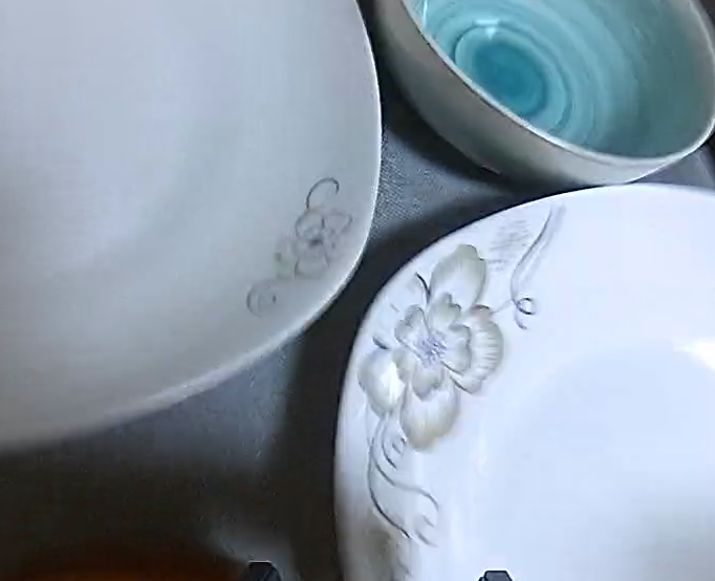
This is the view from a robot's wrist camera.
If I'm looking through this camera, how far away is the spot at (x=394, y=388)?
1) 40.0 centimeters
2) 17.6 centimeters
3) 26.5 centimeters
2
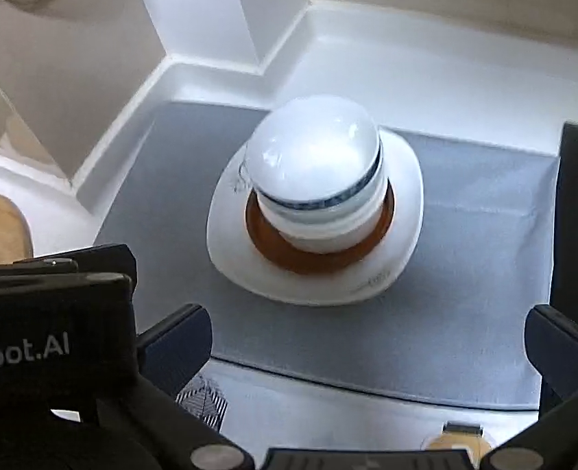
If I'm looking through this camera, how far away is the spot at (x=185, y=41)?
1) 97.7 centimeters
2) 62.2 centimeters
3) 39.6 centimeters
2
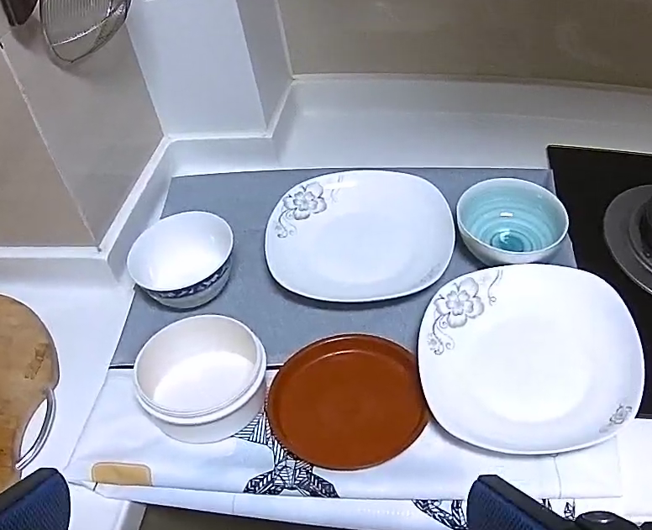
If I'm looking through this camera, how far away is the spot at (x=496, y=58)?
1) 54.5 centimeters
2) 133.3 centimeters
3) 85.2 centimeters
3
